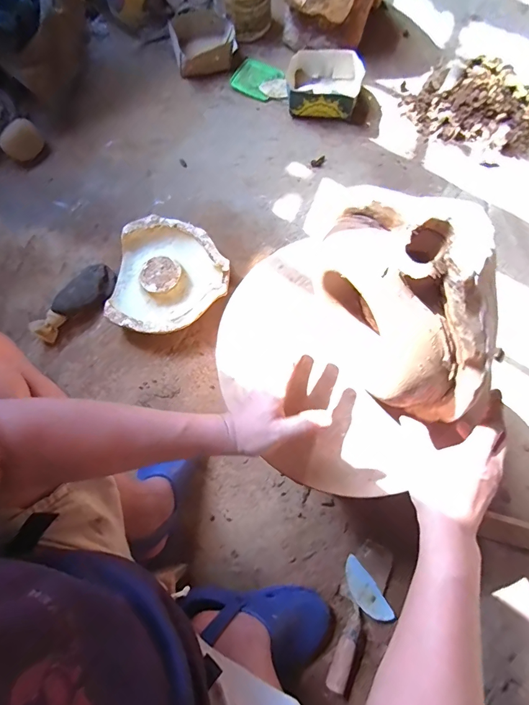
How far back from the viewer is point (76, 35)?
3.357 ft

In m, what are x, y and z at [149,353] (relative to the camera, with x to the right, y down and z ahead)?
(-0.268, 0.002, 0.856)

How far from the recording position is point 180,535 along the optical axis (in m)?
0.735

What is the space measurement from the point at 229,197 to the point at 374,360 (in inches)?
26.38

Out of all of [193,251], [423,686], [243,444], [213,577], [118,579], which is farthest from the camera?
[193,251]

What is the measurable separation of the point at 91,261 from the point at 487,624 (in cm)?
115.3

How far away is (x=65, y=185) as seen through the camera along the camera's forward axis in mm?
1014

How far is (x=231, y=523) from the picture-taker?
74.4 centimetres

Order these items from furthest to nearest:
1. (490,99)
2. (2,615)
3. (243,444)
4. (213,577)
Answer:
(490,99), (213,577), (243,444), (2,615)

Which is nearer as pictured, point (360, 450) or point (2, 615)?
point (2, 615)

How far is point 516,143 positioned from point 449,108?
0.201 m

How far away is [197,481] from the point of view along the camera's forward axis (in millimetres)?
769

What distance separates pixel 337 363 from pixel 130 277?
58.7 centimetres

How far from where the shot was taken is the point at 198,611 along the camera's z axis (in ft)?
1.940

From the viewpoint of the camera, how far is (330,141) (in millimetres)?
1043

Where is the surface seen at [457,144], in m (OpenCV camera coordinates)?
(0.535, -0.574, 1.019)

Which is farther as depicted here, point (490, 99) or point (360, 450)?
point (490, 99)

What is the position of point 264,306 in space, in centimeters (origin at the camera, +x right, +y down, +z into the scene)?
(0.0, -7.2, 58.3)

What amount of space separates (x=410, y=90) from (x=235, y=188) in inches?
23.68

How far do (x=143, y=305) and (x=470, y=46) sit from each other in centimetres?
126.3

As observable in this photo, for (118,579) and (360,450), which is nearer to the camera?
(118,579)

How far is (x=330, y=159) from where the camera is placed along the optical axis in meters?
1.023

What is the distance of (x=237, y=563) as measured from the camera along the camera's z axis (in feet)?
2.354
